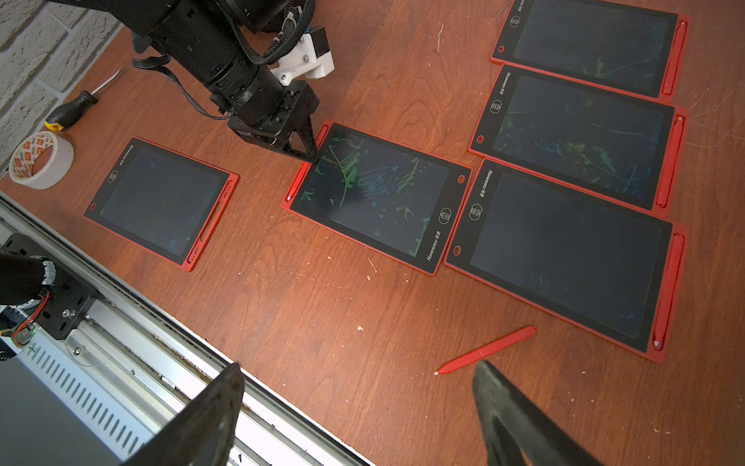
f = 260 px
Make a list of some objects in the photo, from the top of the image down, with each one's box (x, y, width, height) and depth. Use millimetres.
red LCD writing tablet: [492, 0, 198, 102]; 358 mm
red LCD writing tablet: [470, 66, 217, 150]; 321 mm
screwdriver: [45, 68, 78, 64]; 439 mm
red LCD writing tablet: [282, 122, 189, 153]; 335 mm
red LCD writing tablet: [85, 138, 154, 133]; 380 mm
red LCD writing tablet: [445, 159, 241, 203]; 287 mm
red stylus pen: [434, 325, 103, 50]; 280 mm

